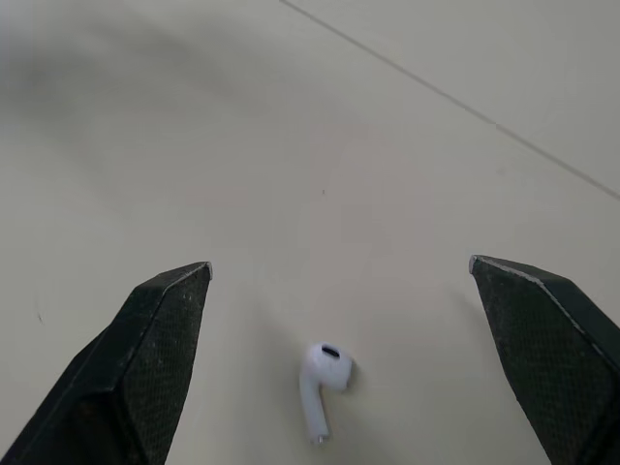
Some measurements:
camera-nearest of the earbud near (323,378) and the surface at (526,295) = surface at (526,295)
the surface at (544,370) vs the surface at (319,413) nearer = surface at (544,370)
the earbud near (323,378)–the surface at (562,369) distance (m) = 0.08
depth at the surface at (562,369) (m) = 0.07
